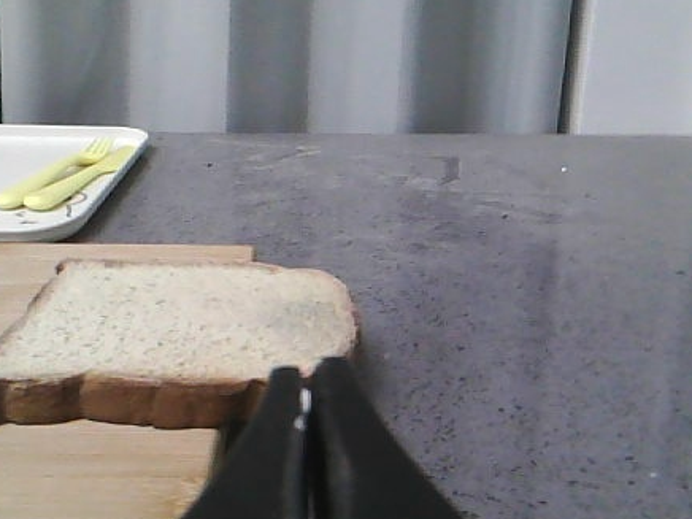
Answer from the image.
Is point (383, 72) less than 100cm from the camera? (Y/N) Y
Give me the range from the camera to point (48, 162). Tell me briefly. From the lens, point (48, 162) is about 61.9cm away.
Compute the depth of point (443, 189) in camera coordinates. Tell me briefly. Point (443, 189) sits 59.1cm from the camera.
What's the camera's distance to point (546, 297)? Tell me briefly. Point (546, 297) lies at roughly 42.1cm from the camera.
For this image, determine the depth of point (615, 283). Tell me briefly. The photo places point (615, 283) at a depth of 44.1cm.
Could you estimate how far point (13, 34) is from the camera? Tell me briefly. Measured from the camera, point (13, 34) is 71.2cm away.
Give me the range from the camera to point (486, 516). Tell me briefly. In this image, the depth of point (486, 516) is roughly 26.5cm.
